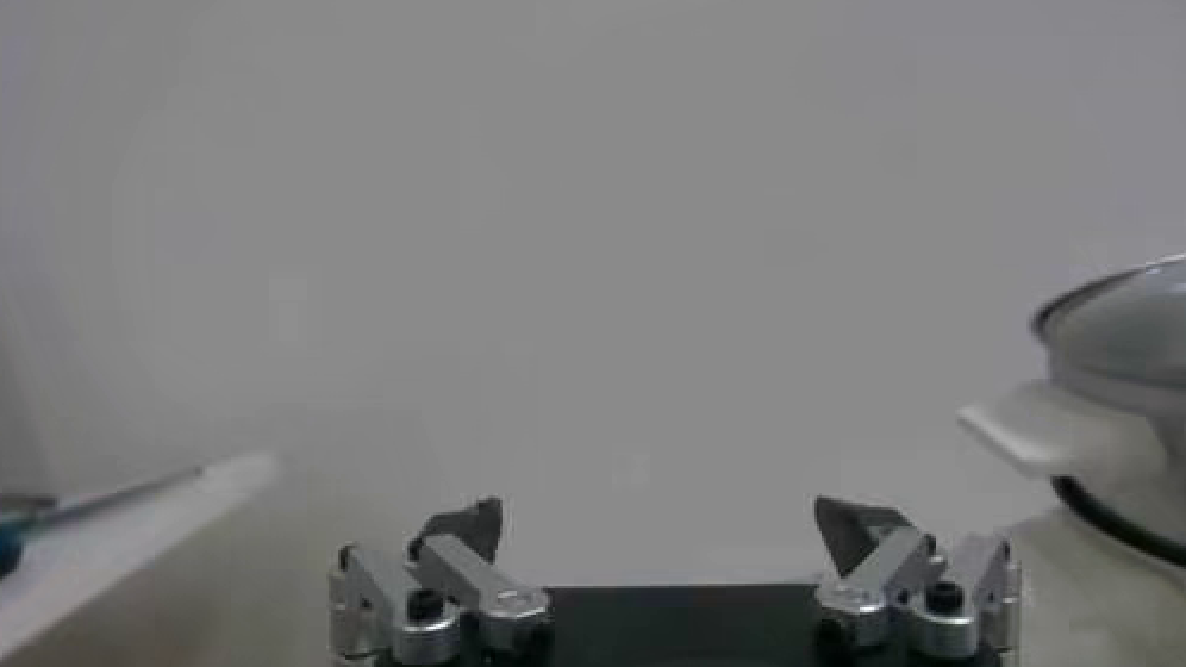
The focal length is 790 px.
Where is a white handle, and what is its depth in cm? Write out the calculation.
Pixel: (1058, 434)
Opposite edges: (968, 429), (1151, 429)
Span in the image = 1151 - 968 = 183 px
Real span ~ 6.8 cm
Distance from the camera = focal length * real span / span in the image = 790 * 6.8 / 183 = 29.4 cm
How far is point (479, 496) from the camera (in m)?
0.648
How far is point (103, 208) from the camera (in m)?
0.644
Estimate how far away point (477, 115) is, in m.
0.615
